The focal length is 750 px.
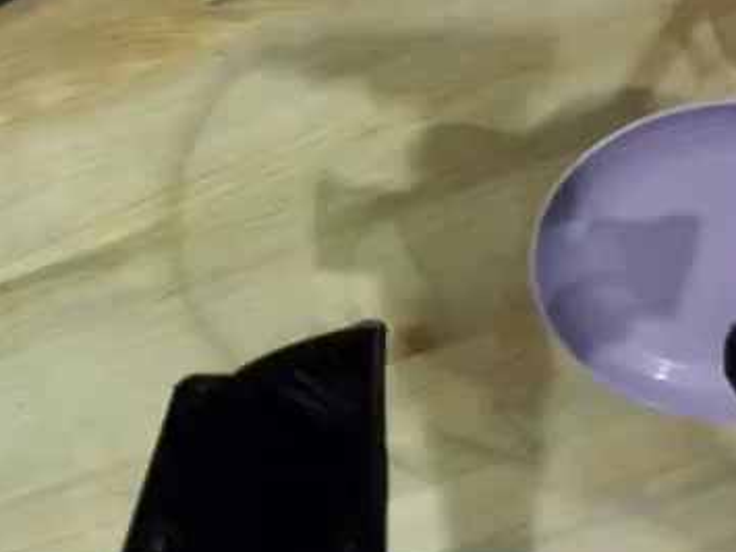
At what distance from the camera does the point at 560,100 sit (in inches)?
18.65

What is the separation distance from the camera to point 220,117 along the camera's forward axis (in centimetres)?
47.9

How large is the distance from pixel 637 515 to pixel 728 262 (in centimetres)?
22.9

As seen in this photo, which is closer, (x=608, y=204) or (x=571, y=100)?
(x=608, y=204)

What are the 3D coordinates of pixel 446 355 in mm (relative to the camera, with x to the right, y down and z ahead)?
(52, 53, 495)

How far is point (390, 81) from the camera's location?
1.556ft

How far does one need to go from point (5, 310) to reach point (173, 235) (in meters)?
0.12

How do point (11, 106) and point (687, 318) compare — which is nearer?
point (687, 318)

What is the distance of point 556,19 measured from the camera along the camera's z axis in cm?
46.9

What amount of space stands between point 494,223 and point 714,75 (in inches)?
6.45

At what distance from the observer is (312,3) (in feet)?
1.54

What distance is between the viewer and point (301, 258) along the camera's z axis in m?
0.49

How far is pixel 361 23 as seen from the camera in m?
0.47

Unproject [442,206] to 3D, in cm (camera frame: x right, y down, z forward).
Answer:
(4.8, -4.4, 48.2)

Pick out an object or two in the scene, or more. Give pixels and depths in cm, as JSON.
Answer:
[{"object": "plate", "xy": [726, 252], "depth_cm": 35.2}]

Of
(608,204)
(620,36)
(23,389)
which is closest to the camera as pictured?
(608,204)

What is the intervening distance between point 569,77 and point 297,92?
170 mm

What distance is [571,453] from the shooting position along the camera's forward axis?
502 millimetres
